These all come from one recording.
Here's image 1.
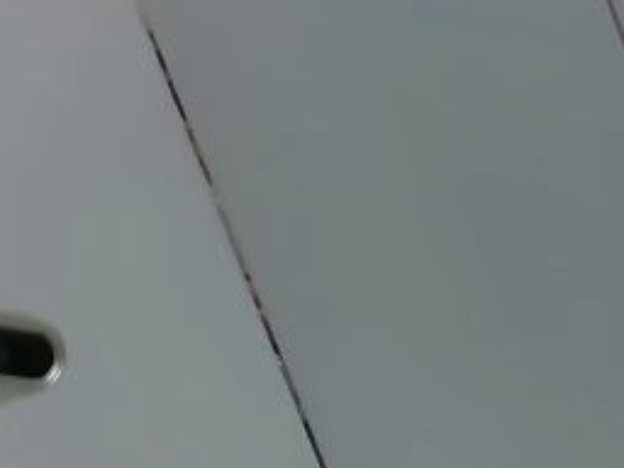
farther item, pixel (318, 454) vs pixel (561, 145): pixel (318, 454)
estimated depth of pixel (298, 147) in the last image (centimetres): 95.2
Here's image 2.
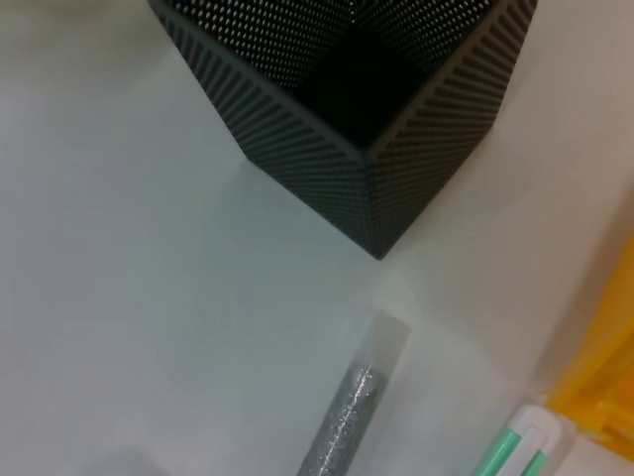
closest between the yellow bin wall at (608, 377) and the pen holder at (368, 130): yellow bin wall
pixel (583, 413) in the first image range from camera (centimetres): 80.9
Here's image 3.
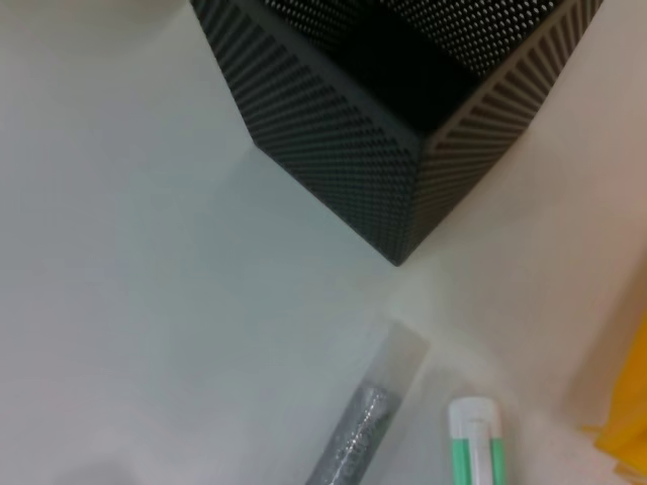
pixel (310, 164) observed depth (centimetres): 18.0
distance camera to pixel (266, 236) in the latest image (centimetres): 21.5
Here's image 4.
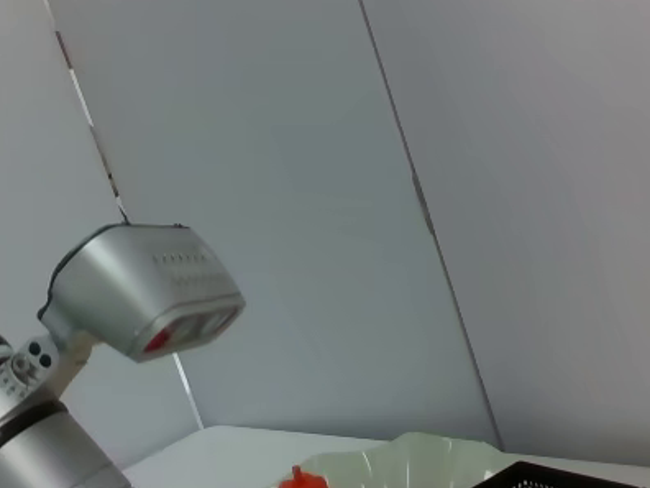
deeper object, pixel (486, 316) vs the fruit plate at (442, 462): pixel (486, 316)
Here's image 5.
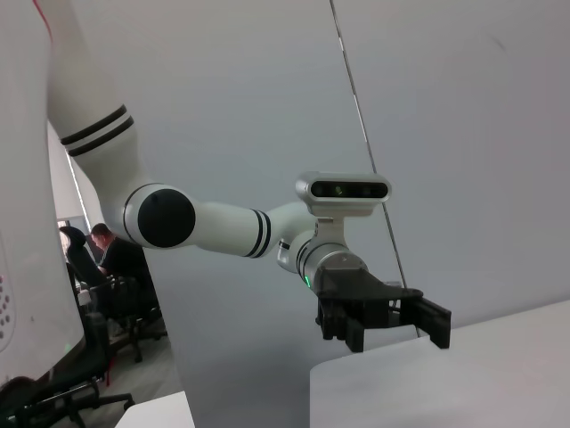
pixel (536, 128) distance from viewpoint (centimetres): 85.5
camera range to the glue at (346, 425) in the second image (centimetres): 20.6
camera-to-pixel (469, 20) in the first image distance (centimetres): 79.4
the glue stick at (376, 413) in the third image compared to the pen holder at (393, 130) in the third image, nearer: pen holder
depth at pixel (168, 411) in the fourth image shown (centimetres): 104.3
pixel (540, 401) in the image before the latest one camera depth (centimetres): 72.6
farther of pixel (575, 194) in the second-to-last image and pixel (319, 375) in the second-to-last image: pixel (319, 375) in the second-to-last image
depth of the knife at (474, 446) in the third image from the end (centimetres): 19.4
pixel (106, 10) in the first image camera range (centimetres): 103.4
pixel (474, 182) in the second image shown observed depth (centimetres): 23.1
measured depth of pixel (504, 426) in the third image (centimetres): 19.6
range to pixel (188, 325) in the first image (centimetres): 101.5
